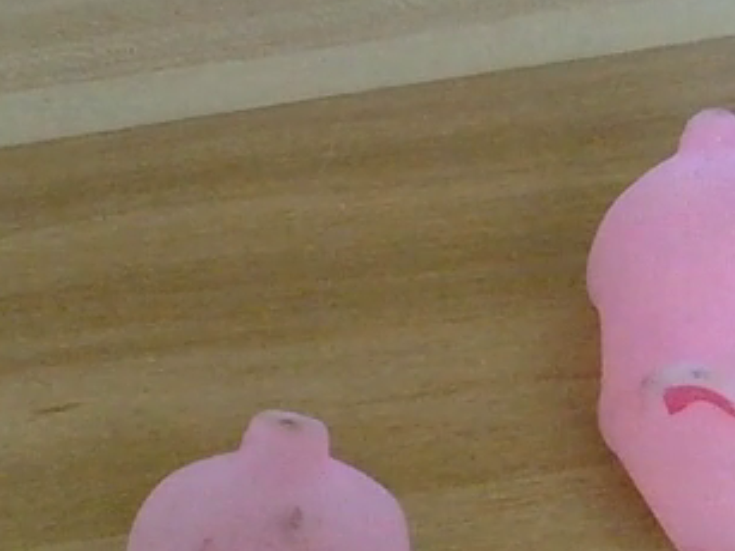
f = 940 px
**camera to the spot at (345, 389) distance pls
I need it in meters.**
0.124 meters

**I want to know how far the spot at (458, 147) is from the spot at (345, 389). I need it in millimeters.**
41 millimeters

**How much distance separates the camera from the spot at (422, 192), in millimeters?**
137 millimeters

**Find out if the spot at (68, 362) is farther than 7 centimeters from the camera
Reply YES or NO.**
YES

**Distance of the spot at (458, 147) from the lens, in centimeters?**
14.0 centimeters

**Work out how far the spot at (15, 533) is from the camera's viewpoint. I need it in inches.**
4.5 inches

